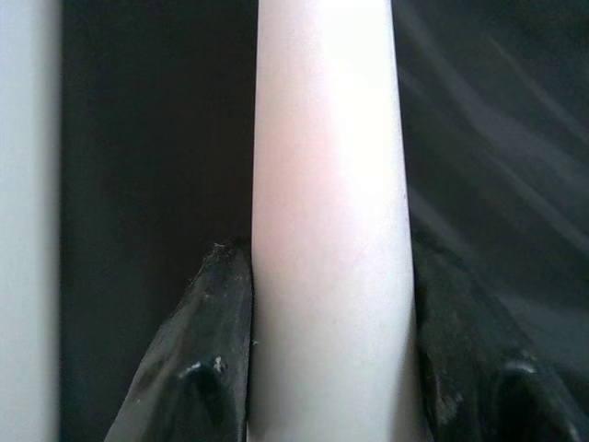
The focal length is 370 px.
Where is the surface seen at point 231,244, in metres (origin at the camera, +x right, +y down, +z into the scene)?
(-0.014, 0.006, 0.085)

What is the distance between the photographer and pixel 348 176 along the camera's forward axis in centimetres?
7.0

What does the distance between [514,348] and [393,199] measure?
3.3 centimetres

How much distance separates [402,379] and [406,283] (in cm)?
1.7

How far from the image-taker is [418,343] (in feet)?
0.229

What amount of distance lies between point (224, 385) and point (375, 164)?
1.89 inches

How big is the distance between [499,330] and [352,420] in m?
0.029

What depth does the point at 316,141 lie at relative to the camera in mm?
72

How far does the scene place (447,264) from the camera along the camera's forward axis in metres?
0.074

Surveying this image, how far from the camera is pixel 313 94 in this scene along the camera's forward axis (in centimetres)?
7.3

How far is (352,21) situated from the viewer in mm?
76

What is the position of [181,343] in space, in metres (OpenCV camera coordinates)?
(-0.018, 0.020, 0.060)

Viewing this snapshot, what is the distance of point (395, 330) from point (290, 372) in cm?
2.1

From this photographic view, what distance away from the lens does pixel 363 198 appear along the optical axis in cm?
7.0

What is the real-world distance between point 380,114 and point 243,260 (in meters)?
0.041

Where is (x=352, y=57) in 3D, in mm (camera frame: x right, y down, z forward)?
(12, -32, 75)

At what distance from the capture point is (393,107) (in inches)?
3.17

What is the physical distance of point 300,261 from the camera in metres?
0.070
